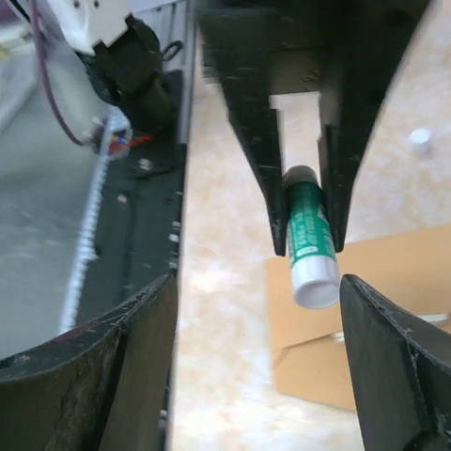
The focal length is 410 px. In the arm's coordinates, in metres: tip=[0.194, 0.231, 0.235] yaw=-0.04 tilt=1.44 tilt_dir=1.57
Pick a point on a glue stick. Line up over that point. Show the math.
Glue stick: pixel (312, 253)
Going straight down, the gripper lands at: (331, 395)
Gap right in the image ≈ 0.019 m (measured parallel to the ground, though from here the point appears left of the landing spot)
Gap up in the image ≈ 0.015 m
Image right, in the arm's axes = (cos(yaw), sin(yaw)) = (cos(-0.04), sin(-0.04)) = (0.999, -0.040)
Image up, in the arm's axes = (-sin(yaw), cos(yaw)) = (0.040, 0.999)
Move = gap right × image right + gap up × image up = 0.019 × (0.999, -0.040) + 0.015 × (0.040, 0.999) = (0.020, 0.014) m
Goal = tip + move = (0.194, 0.231) + (0.020, 0.014) = (0.214, 0.245) m
Distance to move = √(0.020² + 0.014²) = 0.024 m
Lined up to begin with (within 0.02 m)? 0.024 ≥ 0.02, so no
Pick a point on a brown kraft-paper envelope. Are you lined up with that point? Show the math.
Brown kraft-paper envelope: pixel (440, 268)
Going straight down, the gripper lands at: (331, 395)
Gap right in the image ≈ 0.107 m
Gap up in the image ≈ 0.102 m
Image right, in the arm's axes = (cos(yaw), sin(yaw)) = (cos(-0.04), sin(-0.04)) = (0.999, -0.040)
Image up, in the arm's axes = (-sin(yaw), cos(yaw)) = (0.040, 0.999)
Move = gap right × image right + gap up × image up = 0.107 × (0.999, -0.040) + 0.102 × (0.040, 0.999) = (0.111, 0.098) m
Goal = tip + move = (0.194, 0.231) + (0.111, 0.098) = (0.305, 0.329) m
Distance to move = √(0.111² + 0.098²) = 0.148 m
Lined up (within 0.02 m)? 0.148 ≥ 0.02, so no
